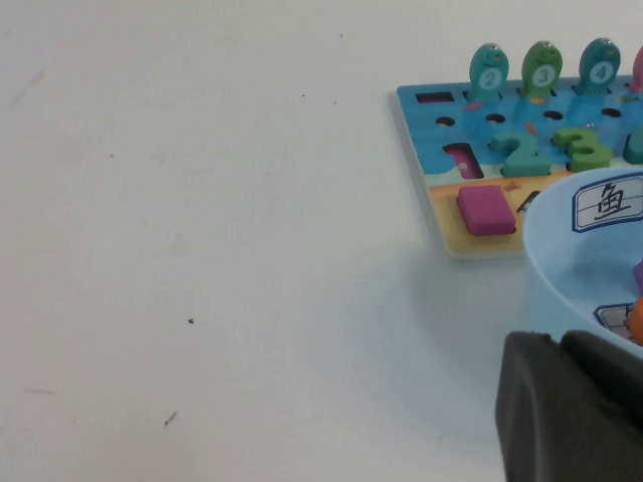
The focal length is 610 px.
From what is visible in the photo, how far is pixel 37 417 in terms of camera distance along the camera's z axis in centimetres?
25.0

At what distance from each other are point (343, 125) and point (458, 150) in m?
0.08

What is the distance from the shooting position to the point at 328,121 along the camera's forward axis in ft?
1.40

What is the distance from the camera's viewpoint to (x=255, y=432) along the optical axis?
0.24 metres

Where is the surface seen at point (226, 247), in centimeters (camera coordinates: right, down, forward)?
(-5.2, 0.0, 32.7)

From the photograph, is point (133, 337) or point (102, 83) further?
point (102, 83)

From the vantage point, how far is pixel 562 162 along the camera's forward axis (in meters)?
0.37

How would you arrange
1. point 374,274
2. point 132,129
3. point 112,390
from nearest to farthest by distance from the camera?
point 112,390, point 374,274, point 132,129

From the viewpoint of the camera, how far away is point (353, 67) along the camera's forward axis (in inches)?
19.27

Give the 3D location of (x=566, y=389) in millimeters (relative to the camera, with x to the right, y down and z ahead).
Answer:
(35, 20, 88)

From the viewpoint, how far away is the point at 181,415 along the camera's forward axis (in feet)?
0.82

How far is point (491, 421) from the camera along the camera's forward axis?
0.808ft

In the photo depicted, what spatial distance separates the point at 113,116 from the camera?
16.98 inches

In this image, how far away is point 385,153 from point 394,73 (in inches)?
4.54

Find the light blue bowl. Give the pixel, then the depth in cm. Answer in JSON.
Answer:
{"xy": [564, 251], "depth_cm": 29.6}

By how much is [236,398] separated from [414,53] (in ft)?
1.17

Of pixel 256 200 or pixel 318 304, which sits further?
pixel 256 200

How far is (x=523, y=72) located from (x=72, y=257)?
0.32 metres
